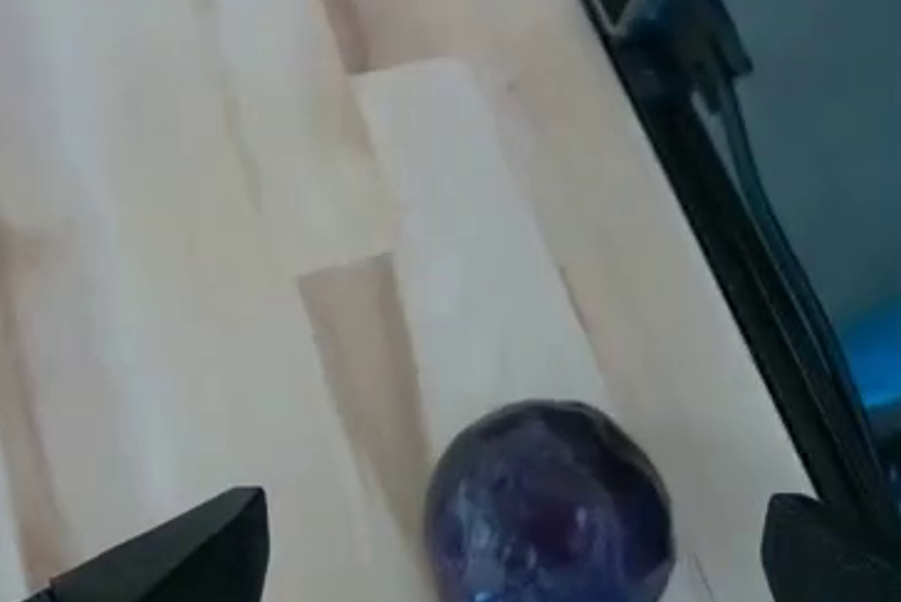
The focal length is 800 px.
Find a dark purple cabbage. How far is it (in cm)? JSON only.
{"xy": [545, 521], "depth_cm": 18.0}
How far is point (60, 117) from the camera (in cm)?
26.2
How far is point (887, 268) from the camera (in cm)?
122.4
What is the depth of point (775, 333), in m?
0.26
